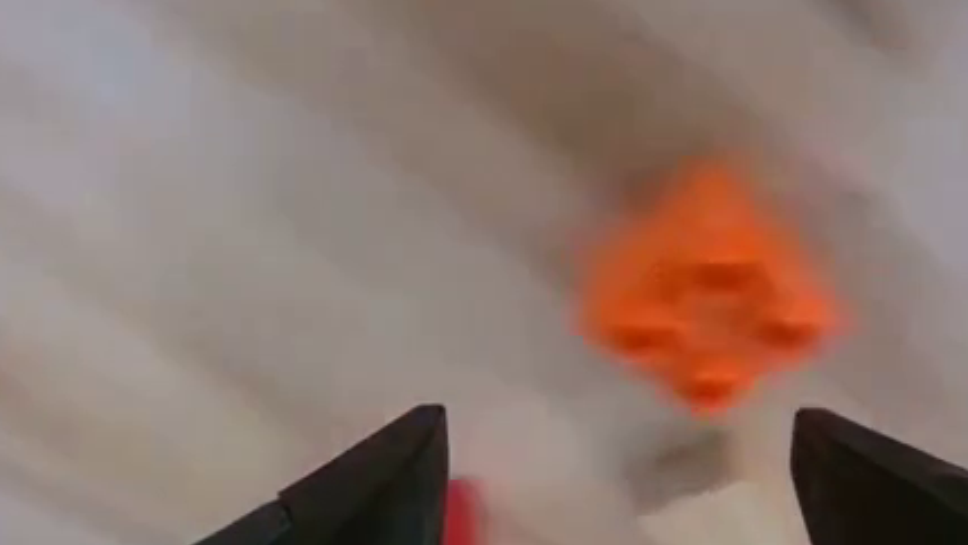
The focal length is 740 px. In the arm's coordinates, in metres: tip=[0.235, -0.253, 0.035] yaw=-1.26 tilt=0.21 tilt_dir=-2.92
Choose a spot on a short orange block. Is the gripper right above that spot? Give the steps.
Short orange block: at (710, 307)
Where the gripper would land: (625, 349)
Offset right in the image ≈ 0.014 m
Offset up in the image ≈ 0.009 m
Image right, in the arm's axes = (cos(yaw), sin(yaw)) = (cos(-1.26), sin(-1.26)) = (0.306, -0.952)
Image up, in the arm's axes = (-sin(yaw), cos(yaw)) = (0.952, 0.306)
Move = offset right × image right + offset up × image up = 0.014 × (0.306, -0.952) + 0.009 × (0.952, 0.306) = (0.013, -0.011) m
New position = tip + move = (0.235, -0.253) + (0.013, -0.011) = (0.248, -0.264) m
Length of the move = √(0.013² + (-0.011)²) = 0.017 m
Lined up (within 0.02 m)? 0.017 < 0.02, so yes
